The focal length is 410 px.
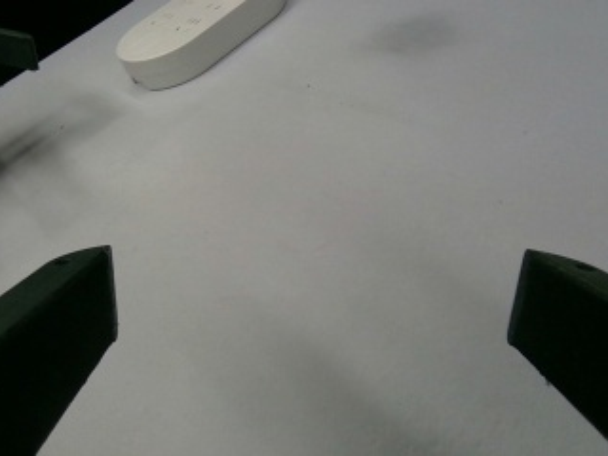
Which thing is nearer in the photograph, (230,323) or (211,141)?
(230,323)

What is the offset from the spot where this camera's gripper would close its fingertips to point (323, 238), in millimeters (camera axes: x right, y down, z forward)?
(11, -1, 103)

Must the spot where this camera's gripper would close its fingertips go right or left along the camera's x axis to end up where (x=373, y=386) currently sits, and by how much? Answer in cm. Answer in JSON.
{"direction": "right", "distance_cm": 2.8}

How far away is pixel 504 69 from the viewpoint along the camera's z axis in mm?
262

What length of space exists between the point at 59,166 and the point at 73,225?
0.274ft

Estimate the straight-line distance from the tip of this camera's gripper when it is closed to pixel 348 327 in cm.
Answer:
8.2

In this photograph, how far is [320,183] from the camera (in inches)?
9.48

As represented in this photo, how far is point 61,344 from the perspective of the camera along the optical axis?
6.6 cm

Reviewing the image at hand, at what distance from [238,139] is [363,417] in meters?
0.20

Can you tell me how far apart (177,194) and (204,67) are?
148mm

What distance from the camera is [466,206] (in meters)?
0.21

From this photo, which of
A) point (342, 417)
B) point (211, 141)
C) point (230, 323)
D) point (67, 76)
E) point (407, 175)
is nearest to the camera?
point (342, 417)

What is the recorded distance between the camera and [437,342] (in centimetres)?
17.0

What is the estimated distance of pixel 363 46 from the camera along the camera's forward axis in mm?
318

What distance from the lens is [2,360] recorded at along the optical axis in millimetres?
53

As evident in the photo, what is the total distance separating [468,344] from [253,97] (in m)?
0.23

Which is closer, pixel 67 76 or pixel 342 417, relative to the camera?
pixel 342 417

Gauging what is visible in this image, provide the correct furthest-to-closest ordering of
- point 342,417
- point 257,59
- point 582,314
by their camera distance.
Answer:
1. point 257,59
2. point 342,417
3. point 582,314

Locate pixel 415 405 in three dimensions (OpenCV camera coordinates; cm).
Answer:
(4.1, 6.7, 15.8)

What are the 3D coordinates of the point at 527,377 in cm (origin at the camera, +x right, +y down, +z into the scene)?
(8.0, 5.4, 15.6)

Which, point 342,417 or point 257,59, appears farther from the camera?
point 257,59

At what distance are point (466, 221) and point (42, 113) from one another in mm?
409

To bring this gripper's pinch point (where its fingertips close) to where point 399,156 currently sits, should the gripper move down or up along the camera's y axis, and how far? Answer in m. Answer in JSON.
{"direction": "up", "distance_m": 0.047}

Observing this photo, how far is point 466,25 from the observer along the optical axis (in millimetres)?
300

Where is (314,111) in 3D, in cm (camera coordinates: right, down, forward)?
(0.7, -8.0, 28.4)

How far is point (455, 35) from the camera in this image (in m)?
0.30

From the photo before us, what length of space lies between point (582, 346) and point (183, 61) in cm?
34.4
